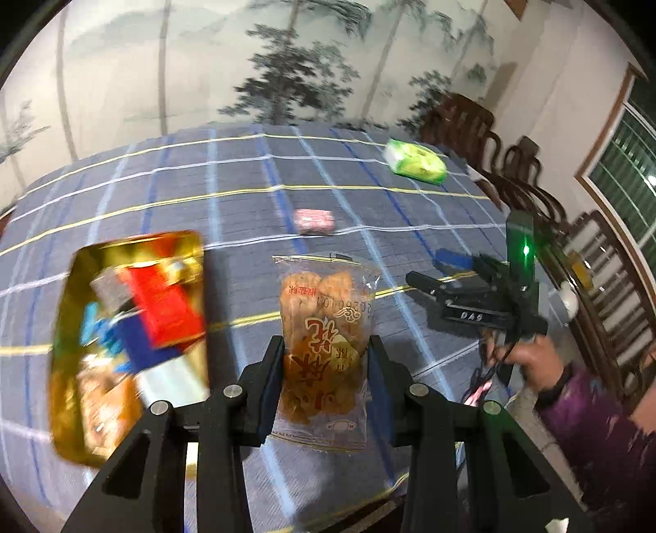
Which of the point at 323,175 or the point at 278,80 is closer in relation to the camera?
the point at 323,175

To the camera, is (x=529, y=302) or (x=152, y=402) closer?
(x=152, y=402)

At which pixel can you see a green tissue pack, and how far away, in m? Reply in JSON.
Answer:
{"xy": [415, 164], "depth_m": 0.493}

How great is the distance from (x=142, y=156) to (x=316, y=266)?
539 millimetres

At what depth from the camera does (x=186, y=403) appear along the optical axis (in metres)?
0.168

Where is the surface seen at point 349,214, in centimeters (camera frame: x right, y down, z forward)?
(3.6, -10.1, 38.8)

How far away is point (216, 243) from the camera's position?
29.9 centimetres

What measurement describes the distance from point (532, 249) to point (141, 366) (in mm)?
366

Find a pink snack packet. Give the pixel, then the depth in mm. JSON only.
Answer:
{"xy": [314, 222], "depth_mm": 325}

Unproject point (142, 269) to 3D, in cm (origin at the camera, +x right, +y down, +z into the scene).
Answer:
(-20.0, -1.0, 22.0)

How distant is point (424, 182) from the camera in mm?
531

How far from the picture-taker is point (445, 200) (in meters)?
0.509

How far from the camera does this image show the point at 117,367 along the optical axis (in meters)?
0.176

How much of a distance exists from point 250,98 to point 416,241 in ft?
3.102

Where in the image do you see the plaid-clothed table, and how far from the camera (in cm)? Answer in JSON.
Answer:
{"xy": [229, 197], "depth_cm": 35.4}

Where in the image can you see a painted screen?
(246, 62)

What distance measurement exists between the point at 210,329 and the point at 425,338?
247 millimetres

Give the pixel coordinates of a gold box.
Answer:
(74, 394)

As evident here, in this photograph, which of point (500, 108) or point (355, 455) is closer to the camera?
point (355, 455)

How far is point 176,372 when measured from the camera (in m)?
0.183

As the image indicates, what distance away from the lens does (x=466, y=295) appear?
9.06 inches

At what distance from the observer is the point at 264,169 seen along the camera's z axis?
0.415 metres
